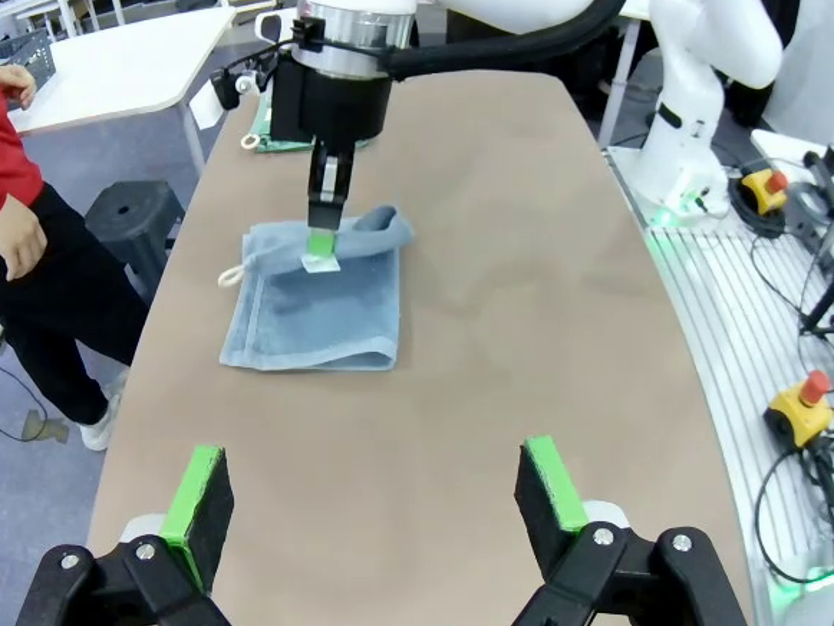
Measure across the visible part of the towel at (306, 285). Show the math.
Actual size ~ 17.8 cm
Edges: (242, 277), (397, 298)
Size in the image = sqrt((397 - 242)**2 + (298 - 277)**2) = 156 px
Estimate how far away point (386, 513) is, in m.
0.409
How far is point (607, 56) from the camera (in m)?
2.385
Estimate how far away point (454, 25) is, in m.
1.980
